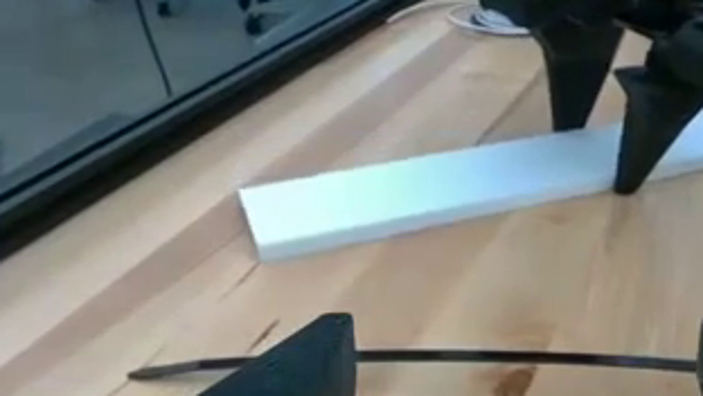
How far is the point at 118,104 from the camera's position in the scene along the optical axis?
7.486ft

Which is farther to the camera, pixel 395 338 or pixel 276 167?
pixel 276 167

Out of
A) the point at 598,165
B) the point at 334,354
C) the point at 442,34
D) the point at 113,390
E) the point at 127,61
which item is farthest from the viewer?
the point at 127,61

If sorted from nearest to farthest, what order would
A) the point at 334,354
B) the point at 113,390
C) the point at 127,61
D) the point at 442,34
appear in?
1. the point at 334,354
2. the point at 113,390
3. the point at 442,34
4. the point at 127,61

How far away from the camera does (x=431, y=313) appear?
0.293 meters

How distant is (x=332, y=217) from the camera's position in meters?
0.344

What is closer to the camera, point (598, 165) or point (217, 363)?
point (217, 363)

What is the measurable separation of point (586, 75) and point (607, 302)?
0.481ft

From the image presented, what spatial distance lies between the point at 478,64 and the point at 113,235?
10.76 inches

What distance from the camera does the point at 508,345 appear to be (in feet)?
0.902

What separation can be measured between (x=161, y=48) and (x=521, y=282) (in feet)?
8.132

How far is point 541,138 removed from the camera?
0.395 m

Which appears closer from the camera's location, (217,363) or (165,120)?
(217,363)

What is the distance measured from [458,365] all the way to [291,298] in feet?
0.255

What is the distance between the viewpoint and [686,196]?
0.354 m

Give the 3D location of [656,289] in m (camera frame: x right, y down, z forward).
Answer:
(0.131, 0.039, 0.296)

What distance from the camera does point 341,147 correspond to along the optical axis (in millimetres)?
412

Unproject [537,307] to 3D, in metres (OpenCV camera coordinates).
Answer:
(0.077, 0.045, 0.292)

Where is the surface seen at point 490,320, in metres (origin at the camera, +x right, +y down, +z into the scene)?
(0.056, 0.049, 0.287)

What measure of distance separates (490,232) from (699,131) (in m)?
0.151

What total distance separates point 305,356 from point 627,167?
302mm

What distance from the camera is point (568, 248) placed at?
325 mm

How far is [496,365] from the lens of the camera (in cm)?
26.6
